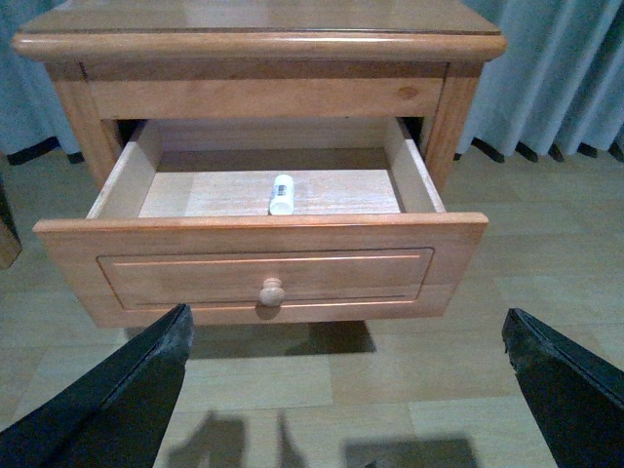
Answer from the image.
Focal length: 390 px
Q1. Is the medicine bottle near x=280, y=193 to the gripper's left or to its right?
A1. left

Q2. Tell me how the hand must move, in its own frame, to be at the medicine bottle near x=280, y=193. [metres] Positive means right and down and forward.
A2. -0.045, 0.112, 0.344

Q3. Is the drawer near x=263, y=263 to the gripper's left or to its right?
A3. left

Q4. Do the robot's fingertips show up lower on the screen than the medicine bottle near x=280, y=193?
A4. yes

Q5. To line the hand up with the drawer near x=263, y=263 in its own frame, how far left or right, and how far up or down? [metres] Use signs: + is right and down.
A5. -0.050, 0.117

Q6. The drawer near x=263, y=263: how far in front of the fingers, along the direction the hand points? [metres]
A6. 0.204

